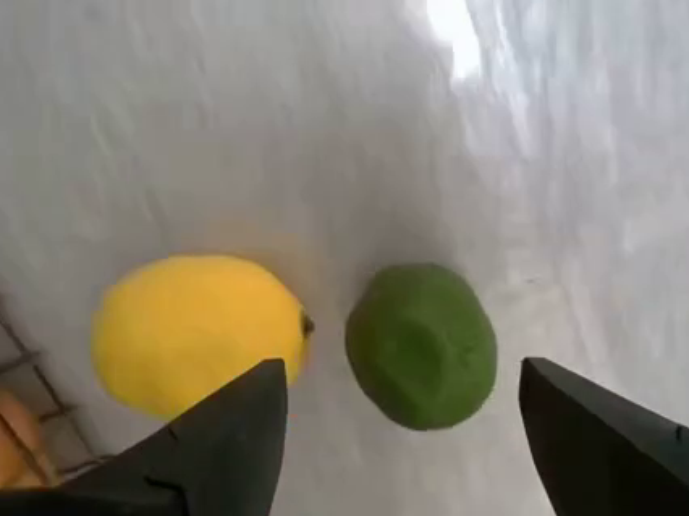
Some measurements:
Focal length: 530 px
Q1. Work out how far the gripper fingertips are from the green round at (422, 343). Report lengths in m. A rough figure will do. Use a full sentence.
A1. The Euclidean distance from the gripper fingertips to the green round at (422, 343) is 0.04 m.

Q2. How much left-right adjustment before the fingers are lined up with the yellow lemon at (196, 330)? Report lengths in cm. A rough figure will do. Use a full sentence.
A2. I need to move sideways to line up with the yellow lemon at (196, 330), and the move is 6 cm to the left.

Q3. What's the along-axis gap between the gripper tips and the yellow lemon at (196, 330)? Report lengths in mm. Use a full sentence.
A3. Counting only the direction the gripper points, the yellow lemon at (196, 330) is ahead of the jaw tips by 42 mm.

